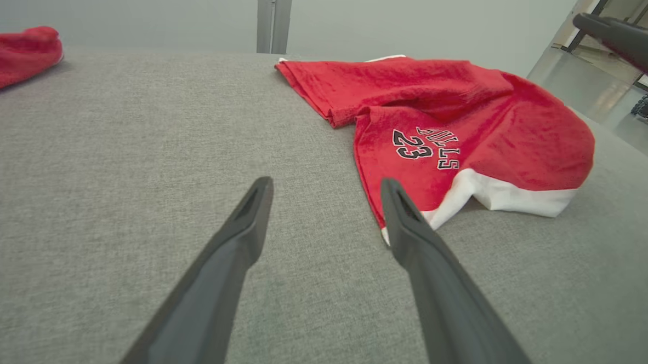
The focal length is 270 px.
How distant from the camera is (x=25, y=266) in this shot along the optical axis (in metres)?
0.121

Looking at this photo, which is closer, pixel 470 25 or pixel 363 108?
pixel 363 108

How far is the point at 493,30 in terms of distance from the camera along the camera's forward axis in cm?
82.6

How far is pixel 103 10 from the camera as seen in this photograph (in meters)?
0.490

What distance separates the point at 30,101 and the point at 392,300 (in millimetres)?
309

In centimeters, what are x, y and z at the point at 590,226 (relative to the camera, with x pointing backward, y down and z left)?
(-23.9, 4.1, -24.0)

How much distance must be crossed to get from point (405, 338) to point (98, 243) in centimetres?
16.9

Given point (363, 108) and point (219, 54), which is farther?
point (219, 54)

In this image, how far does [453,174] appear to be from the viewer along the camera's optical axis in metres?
0.227

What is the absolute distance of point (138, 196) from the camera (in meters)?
0.159

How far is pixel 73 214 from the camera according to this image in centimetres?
14.3

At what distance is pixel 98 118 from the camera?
0.197 metres

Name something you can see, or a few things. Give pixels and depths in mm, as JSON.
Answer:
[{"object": "shorts", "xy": [461, 109], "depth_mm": 274}]

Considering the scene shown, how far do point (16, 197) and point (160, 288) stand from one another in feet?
0.347

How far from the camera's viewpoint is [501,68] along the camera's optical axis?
0.953m

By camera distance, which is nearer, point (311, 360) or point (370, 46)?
point (311, 360)

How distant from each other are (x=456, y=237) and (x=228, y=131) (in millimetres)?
192

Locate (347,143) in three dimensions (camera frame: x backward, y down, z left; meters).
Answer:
(-0.236, -0.035, -0.020)
